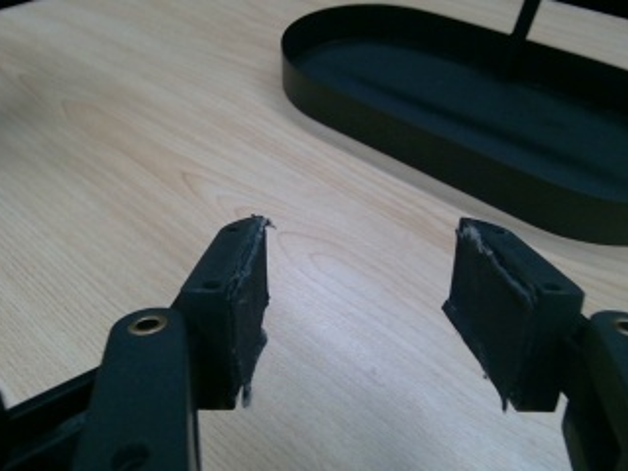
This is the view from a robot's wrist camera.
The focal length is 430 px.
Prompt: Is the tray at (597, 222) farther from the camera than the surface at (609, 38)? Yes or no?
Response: no

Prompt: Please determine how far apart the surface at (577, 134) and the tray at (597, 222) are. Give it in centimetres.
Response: About 10.4 centimetres, straight-line.

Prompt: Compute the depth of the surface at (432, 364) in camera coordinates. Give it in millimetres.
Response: Depth: 173 millimetres.

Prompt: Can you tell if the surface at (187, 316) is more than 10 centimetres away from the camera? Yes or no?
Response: no

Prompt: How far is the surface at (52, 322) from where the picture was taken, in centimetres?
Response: About 18.3 centimetres.

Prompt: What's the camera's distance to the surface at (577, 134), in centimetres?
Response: The camera is 28.4 centimetres from the surface at (577, 134).

